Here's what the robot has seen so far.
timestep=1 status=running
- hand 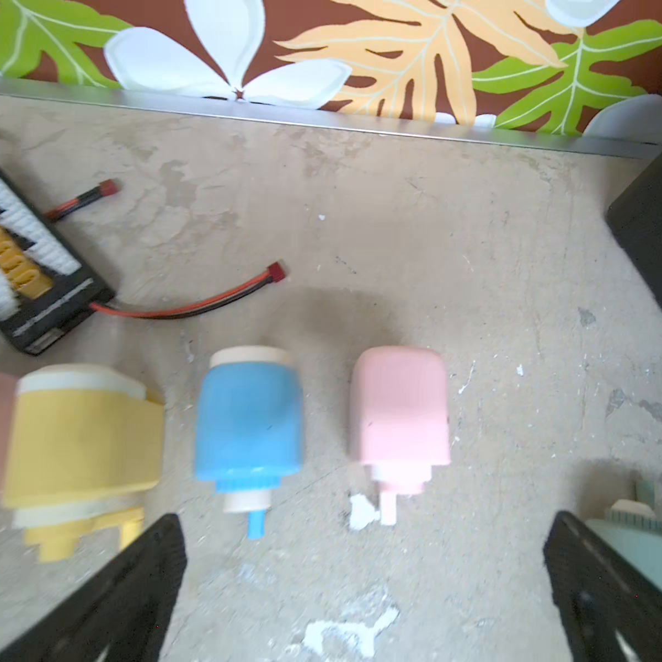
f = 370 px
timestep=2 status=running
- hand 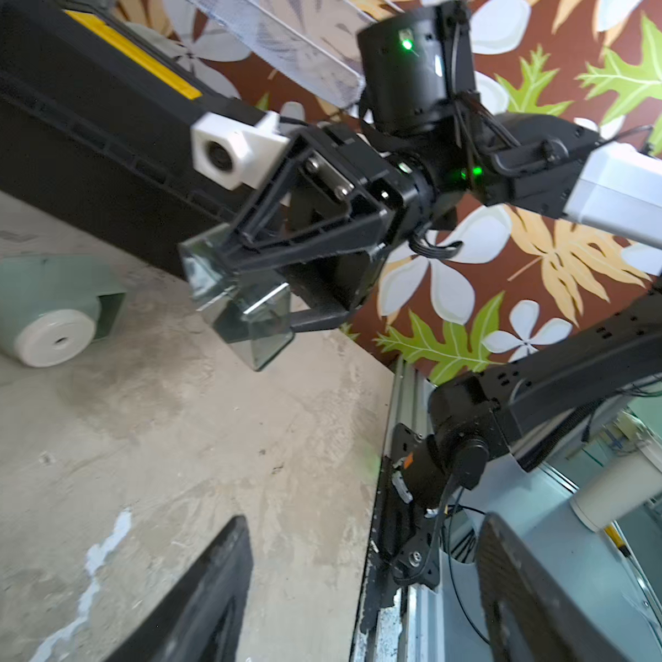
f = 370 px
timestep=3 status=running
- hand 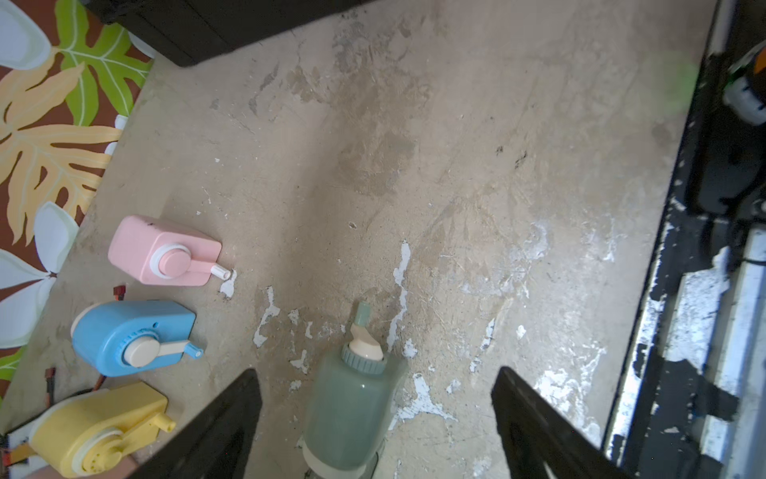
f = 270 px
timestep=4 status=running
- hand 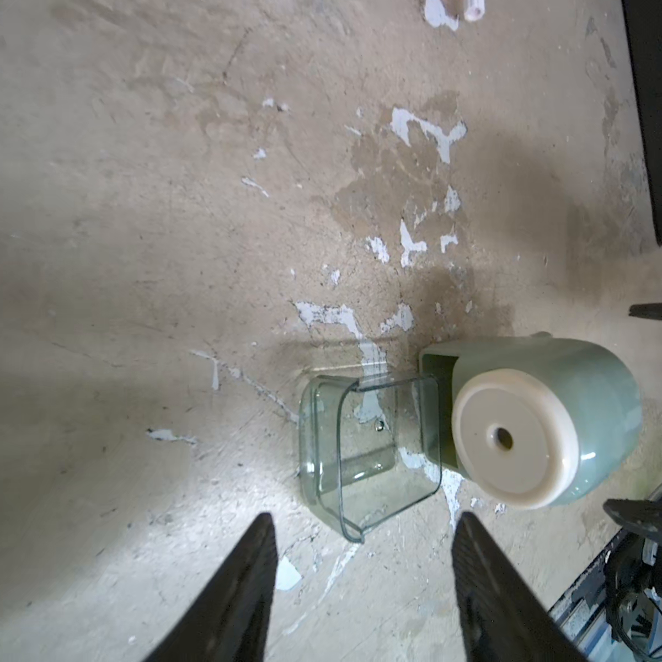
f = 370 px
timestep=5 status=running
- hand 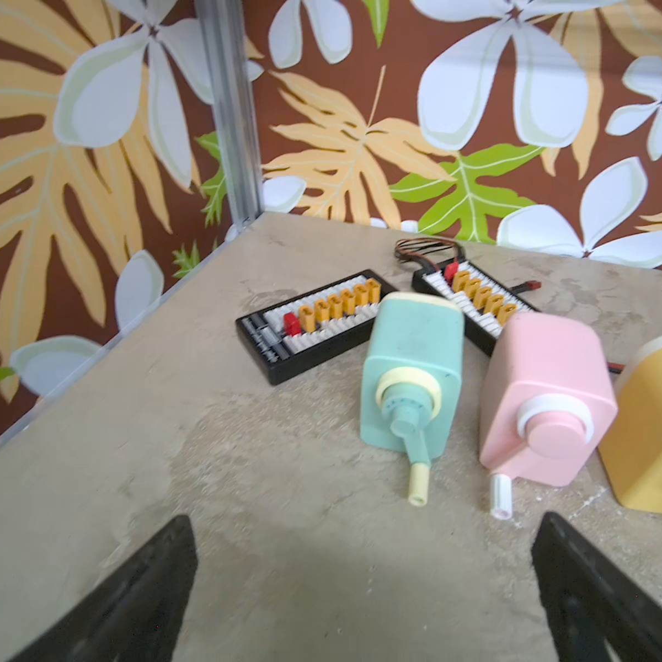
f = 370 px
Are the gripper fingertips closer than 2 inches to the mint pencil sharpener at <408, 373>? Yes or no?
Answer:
no
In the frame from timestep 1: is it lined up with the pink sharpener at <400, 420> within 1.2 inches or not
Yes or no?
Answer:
no
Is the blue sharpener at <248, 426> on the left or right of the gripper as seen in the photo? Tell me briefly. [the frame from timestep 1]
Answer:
Left, judging by the image.
